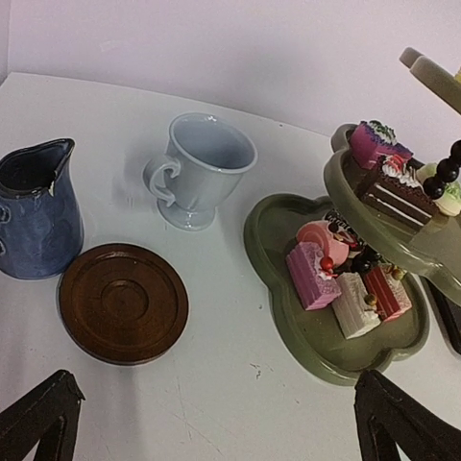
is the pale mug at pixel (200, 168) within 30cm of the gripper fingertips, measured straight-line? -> yes
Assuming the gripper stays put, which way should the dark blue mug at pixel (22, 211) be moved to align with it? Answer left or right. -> right
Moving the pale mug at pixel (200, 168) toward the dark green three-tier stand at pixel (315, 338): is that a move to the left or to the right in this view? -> right
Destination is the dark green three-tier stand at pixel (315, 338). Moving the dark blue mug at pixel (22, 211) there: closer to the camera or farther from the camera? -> farther
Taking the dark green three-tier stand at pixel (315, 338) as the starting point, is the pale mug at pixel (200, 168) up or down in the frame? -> up
